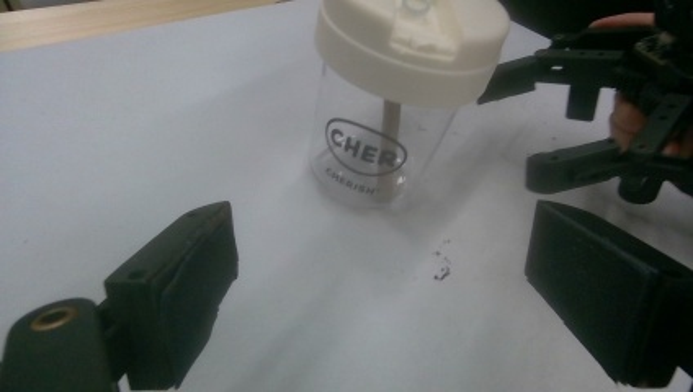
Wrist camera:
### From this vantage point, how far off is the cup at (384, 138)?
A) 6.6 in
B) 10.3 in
A

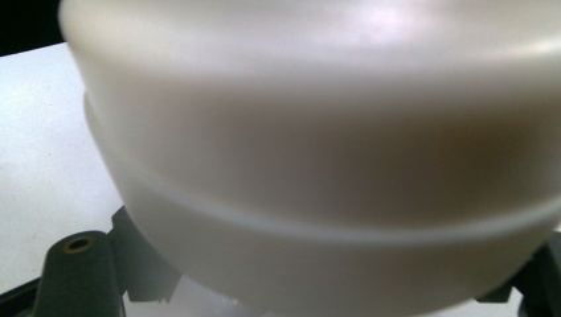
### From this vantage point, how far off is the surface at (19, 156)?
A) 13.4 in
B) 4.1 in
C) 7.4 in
C

